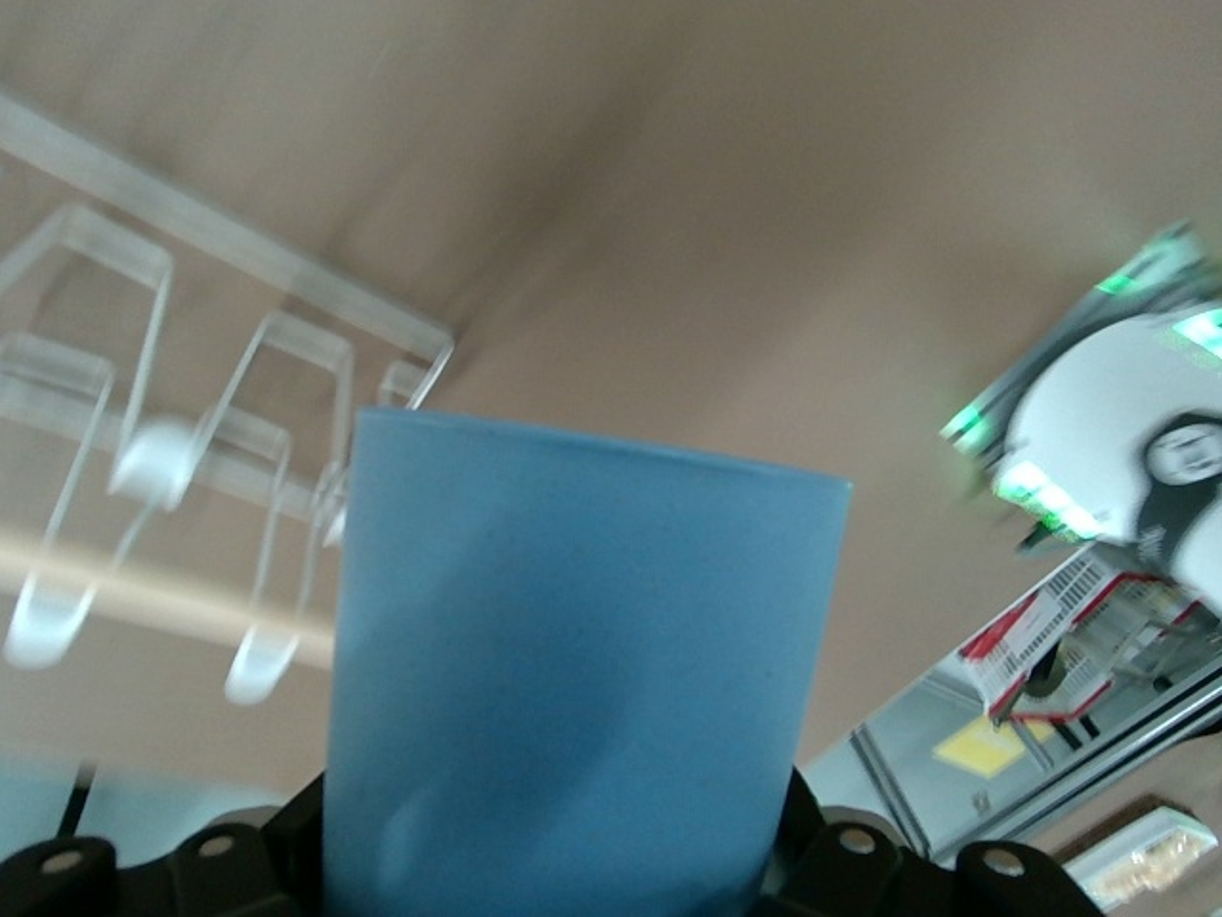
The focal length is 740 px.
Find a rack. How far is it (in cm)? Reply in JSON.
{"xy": [157, 459], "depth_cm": 24.2}
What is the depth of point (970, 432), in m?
0.546
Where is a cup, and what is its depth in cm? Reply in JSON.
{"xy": [573, 669], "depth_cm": 8.7}
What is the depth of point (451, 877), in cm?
9.1
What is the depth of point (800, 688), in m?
0.104
